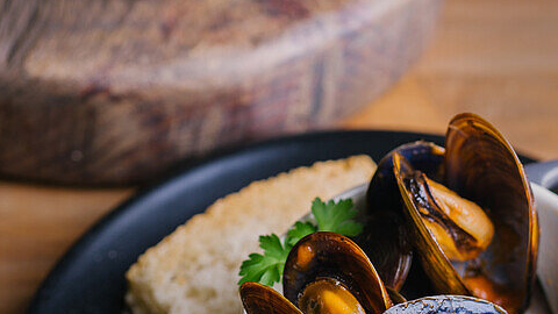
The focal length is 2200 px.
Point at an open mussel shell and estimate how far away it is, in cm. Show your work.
Pixel: (488, 198)
Edges: (450, 121), (512, 313)
Size in pixels = sqrt((512 - 450)^2 + (313 - 121)^2) = 202 px
Real size ≈ 5.7 cm
Depth = focal length * real size / size in pixels = 2200 * 5.7 / 202 = 62.1 cm
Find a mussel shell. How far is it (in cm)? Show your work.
Pixel: (500, 200)
Edges: (467, 113), (521, 311)
Size in pixels = sqrt((521 - 467)^2 + (311 - 113)^2) = 205 px
Real size ≈ 5.8 cm
Depth = focal length * real size / size in pixels = 2200 * 5.8 / 205 = 62.2 cm
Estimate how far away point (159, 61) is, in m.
0.734
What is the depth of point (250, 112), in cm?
75.0
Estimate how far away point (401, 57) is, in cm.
78.3
